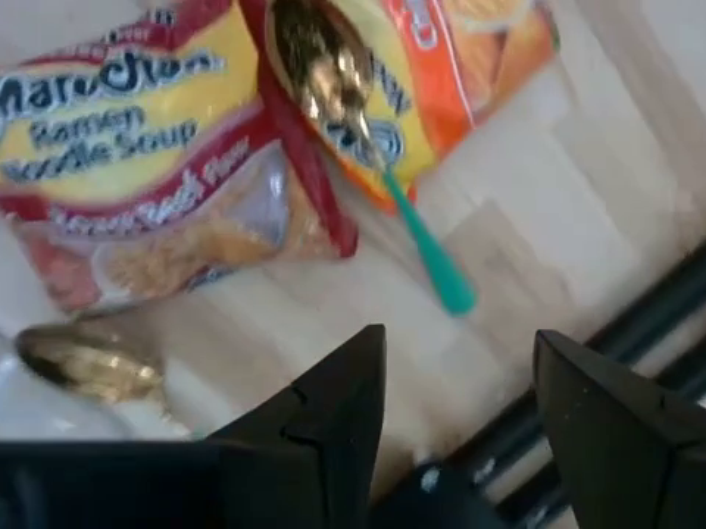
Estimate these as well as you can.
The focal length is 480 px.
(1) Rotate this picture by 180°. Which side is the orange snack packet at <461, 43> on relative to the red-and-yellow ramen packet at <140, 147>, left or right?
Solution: left
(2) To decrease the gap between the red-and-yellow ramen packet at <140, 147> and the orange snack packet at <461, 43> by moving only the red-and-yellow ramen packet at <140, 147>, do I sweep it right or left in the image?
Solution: right
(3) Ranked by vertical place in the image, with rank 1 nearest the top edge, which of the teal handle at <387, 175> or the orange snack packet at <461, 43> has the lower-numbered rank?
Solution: the orange snack packet
